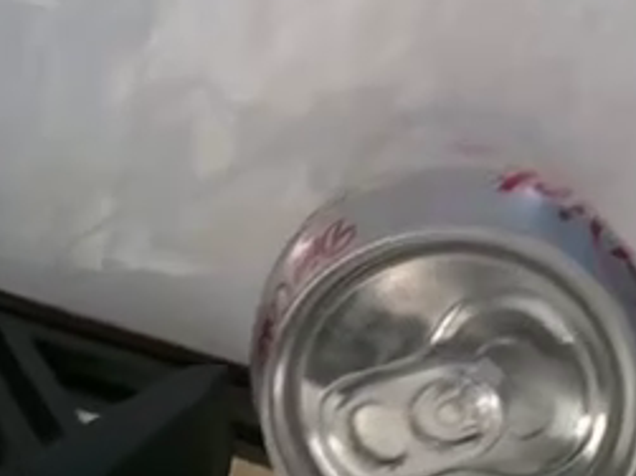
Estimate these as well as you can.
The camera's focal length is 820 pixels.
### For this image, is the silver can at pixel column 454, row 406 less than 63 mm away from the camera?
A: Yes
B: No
B

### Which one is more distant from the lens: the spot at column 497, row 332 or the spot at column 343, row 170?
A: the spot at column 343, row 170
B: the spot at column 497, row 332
A

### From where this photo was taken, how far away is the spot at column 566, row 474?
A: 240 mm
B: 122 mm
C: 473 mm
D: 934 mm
B

